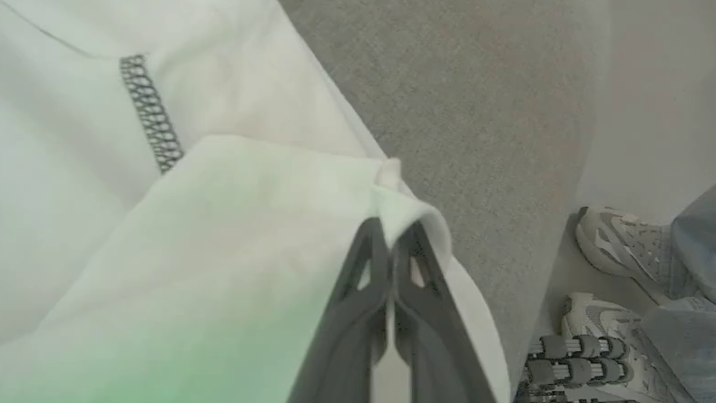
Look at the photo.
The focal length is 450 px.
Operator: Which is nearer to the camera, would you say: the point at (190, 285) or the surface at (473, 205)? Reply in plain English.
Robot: The point at (190, 285) is closest.
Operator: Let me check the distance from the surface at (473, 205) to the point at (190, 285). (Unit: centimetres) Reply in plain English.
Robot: The distance is about 11.2 cm.
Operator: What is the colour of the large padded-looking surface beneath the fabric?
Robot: Grey
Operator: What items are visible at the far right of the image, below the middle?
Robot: They are a pair of athletic shoes worn by a person.
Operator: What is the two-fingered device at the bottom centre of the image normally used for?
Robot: Gripping and holding objects
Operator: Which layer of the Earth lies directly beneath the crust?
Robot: The mantle
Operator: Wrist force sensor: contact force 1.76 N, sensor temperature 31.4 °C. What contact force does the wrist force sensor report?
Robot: The wrist force sensor reports a contact force of 1.76 N.
